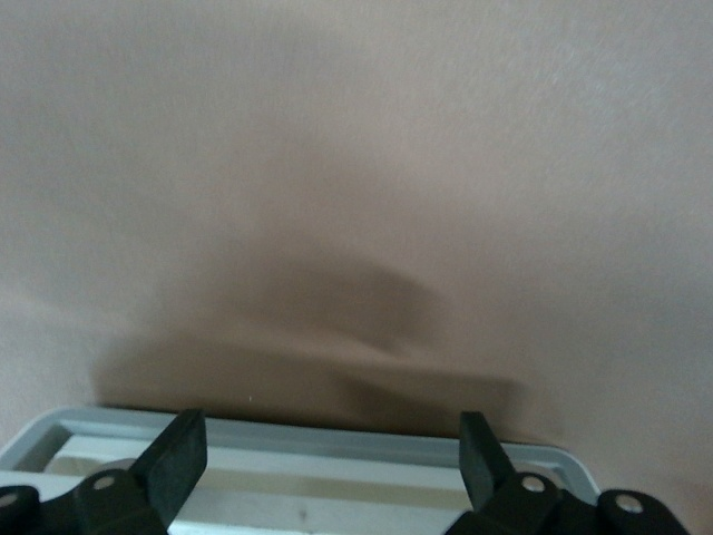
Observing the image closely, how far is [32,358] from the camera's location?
8.95 inches

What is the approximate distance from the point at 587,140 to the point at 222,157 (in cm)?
14.3

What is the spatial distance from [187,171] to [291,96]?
0.05m

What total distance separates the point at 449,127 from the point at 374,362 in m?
0.11

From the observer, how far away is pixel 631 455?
0.23m

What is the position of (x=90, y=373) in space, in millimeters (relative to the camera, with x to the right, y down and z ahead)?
(-144, 54, 229)

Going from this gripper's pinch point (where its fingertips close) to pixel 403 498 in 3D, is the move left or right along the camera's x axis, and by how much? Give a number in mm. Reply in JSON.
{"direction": "right", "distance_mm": 31}

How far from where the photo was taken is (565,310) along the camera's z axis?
19.4cm

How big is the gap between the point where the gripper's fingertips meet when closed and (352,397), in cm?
6.0

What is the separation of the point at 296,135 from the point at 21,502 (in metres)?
0.14

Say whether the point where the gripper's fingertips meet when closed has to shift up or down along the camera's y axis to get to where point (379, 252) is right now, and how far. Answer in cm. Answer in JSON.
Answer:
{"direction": "up", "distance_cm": 7.1}

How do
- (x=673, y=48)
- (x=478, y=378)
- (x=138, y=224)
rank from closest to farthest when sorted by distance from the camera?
(x=673, y=48) < (x=138, y=224) < (x=478, y=378)

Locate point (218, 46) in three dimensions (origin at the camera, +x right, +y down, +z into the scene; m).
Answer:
(-0.052, -0.083, 0.158)

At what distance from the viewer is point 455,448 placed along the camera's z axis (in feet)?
0.72

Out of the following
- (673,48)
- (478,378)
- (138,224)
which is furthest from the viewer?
(478,378)

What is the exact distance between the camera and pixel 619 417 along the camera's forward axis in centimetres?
21.7

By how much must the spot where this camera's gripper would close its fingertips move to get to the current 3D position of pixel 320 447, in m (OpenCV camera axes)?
(-0.010, 0.026, 0.053)

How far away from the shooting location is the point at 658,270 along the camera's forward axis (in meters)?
0.18

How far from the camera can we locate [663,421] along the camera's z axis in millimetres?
216

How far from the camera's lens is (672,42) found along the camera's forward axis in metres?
0.15

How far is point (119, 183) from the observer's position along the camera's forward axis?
7.21 inches

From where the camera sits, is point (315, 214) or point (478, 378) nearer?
point (315, 214)

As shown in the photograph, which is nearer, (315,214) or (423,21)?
(423,21)

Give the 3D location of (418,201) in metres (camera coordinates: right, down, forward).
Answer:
(0.024, -0.029, 0.178)

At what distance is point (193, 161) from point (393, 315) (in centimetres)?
11.0

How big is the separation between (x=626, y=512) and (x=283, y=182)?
0.15 m
